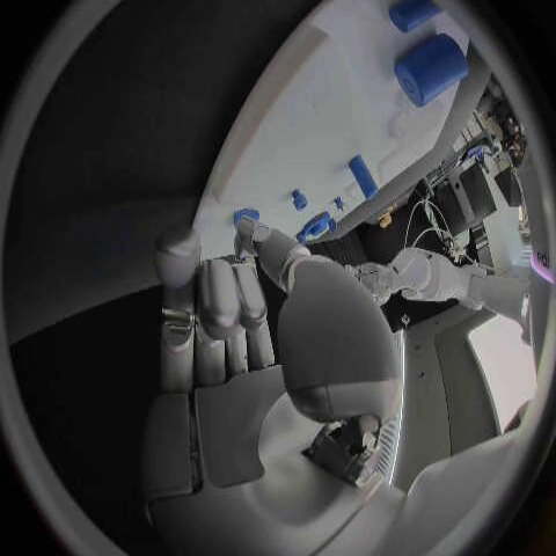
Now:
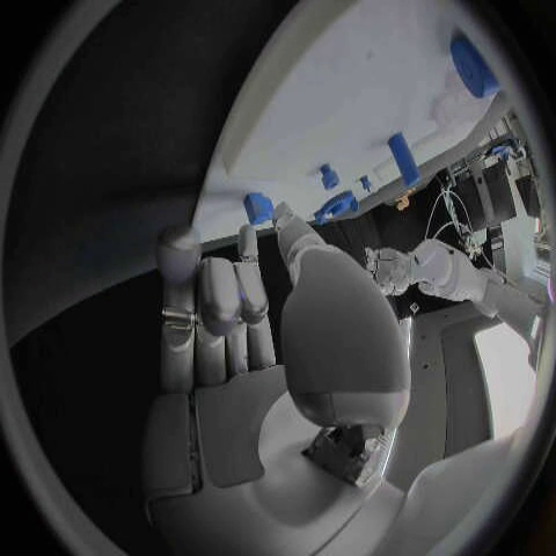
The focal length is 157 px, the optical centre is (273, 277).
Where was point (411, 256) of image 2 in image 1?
[391, 267]
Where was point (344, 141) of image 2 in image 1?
[309, 170]
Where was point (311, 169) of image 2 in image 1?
[283, 194]
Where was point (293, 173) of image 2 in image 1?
[270, 198]
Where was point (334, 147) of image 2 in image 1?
[301, 176]
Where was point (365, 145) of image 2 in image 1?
[328, 170]
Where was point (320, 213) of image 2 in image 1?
[301, 235]
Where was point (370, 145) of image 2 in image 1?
[333, 169]
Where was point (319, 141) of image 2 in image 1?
[287, 173]
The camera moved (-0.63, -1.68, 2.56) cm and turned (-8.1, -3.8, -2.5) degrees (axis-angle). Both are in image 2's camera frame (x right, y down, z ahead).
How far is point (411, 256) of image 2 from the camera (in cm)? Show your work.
Match in image 1: (391, 267)
Lens distortion: too large to triangulate
Estimated depth ≈ 32.1 cm
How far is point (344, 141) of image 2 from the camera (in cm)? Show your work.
Match in image 1: (309, 170)
Lens distortion: too large to triangulate
Estimated depth ≈ 9.1 cm
